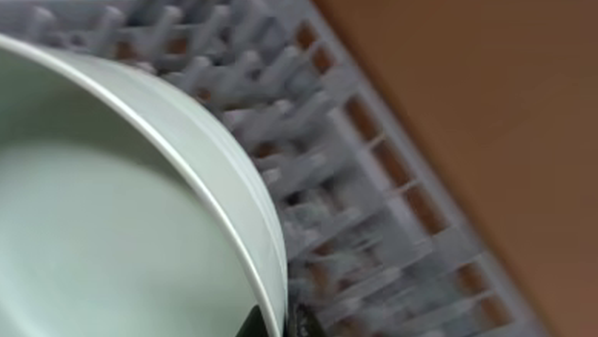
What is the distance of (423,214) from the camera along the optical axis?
1.563 feet

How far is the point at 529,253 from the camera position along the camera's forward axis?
1.993ft

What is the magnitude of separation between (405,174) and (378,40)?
0.889 feet

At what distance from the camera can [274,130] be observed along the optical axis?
0.483 meters

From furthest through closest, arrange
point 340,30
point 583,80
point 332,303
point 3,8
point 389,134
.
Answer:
point 340,30 → point 583,80 → point 389,134 → point 332,303 → point 3,8

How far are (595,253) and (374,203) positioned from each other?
0.276 meters

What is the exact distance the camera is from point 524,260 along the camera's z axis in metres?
0.614

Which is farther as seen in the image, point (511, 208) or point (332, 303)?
point (511, 208)

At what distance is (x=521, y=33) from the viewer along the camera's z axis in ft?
1.847

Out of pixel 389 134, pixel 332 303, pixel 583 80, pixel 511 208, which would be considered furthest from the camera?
pixel 511 208

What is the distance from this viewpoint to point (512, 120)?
23.21 inches

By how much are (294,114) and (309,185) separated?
0.248 ft

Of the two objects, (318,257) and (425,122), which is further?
(425,122)

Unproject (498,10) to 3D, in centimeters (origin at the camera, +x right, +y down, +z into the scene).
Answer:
(23.0, -18.3, 57.4)

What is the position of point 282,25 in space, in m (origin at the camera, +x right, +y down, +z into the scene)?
(-0.019, -0.155, 0.535)

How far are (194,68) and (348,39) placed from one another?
314 mm

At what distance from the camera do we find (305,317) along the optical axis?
0.280 ft

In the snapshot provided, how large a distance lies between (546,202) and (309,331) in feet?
1.894

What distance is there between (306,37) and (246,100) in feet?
0.333

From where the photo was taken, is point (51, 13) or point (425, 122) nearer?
point (51, 13)

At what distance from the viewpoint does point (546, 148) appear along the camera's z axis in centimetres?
57.1

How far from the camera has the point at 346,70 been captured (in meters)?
0.493

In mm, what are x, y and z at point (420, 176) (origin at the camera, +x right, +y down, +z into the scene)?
(112, 7, 466)
